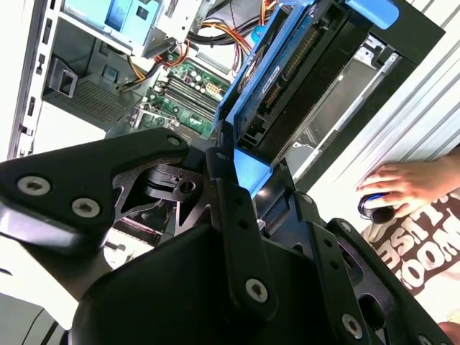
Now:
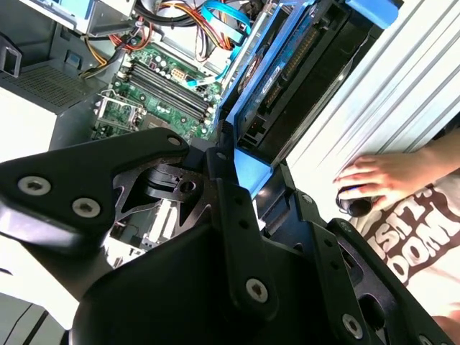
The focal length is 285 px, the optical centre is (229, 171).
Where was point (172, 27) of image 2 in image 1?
[212, 46]
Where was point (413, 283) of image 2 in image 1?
[428, 287]
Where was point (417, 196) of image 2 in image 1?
[434, 202]
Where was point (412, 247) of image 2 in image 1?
[427, 252]
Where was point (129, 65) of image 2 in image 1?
[166, 79]
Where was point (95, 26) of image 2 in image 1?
[147, 50]
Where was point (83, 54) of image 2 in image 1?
[120, 69]
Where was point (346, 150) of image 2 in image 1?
[369, 159]
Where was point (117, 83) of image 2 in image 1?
[152, 96]
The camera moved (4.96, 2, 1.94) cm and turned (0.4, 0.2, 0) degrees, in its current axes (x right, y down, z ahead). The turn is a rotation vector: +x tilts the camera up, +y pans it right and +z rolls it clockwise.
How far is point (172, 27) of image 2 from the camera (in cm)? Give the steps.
Match in image 1: (212, 46)
Lens distortion: small
Without the rotation = (212, 46) rotated by (-0.4, -0.2, 0) degrees = (211, 48)
Disparity in x = 211 - 172 = 39 px
Pixels from centre = 211 - 229 = -18 px
Depth = (focal length × move right - pixels from centre × move ahead) / disparity = (285 × 4.96 - (-18) × 1.94) / 39 = (1413.6 - (-34.92)) / 39 = 1448.52 / 39 = 37.1 cm
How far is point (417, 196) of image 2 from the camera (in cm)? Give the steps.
Match in image 1: (434, 202)
Lens distortion: small
Without the rotation = (434, 202) rotated by (-0.4, -0.2, 0) degrees = (433, 204)
Disparity in x = 433 - 417 = 16 px
Pixels from centre = 433 - 229 = 204 px
Depth = (focal length × move right - pixels from centre × move ahead) / disparity = (285 × 4.96 - 204 × 1.94) / 16 = (1413.6 - 395.76) / 16 = 1017.84 / 16 = 63.6 cm
